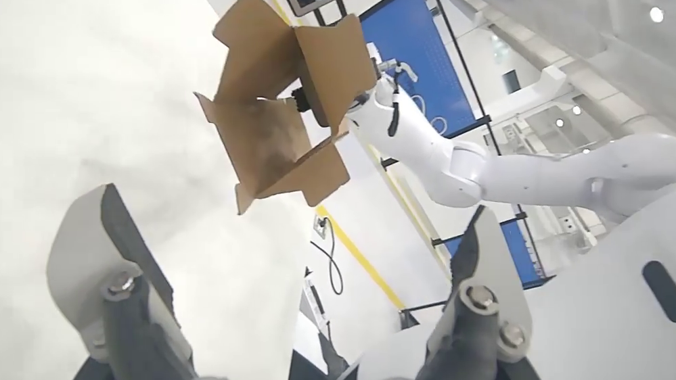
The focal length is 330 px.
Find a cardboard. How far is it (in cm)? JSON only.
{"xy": [264, 136], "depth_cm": 25.5}
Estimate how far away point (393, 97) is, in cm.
41.3
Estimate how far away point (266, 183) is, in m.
0.25
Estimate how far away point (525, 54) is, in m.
4.93
